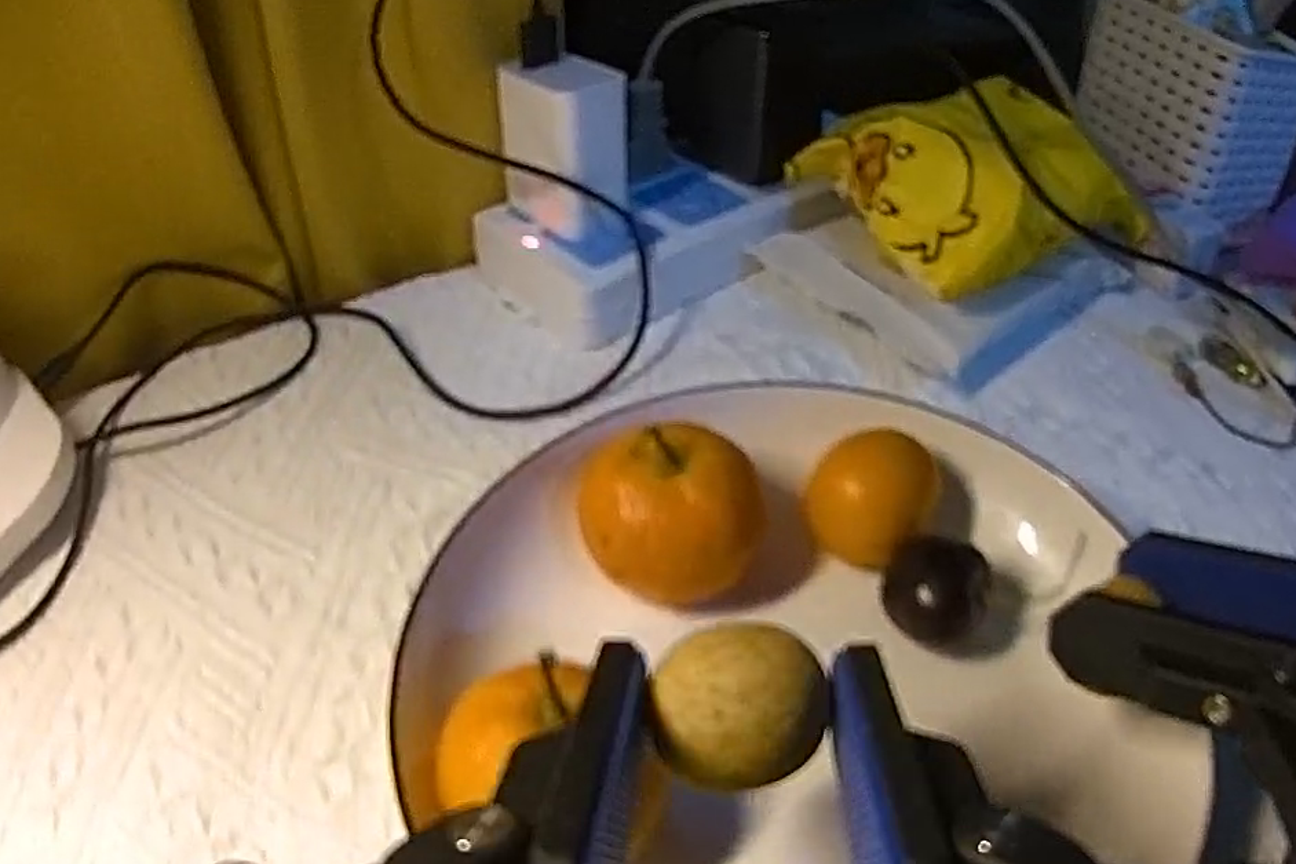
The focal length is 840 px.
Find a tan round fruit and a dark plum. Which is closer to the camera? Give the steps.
Tan round fruit: at (740, 706), depth ~ 10.8 cm
Dark plum: at (939, 589), depth ~ 18.9 cm
Depths: 10.8 < 18.9
Closer: tan round fruit
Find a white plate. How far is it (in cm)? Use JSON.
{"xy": [1029, 469], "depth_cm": 21.8}
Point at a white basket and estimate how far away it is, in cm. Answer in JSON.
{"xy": [1194, 110], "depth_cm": 32.4}
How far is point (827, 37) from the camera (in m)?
0.293
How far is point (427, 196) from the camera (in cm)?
28.9
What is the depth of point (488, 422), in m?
0.258
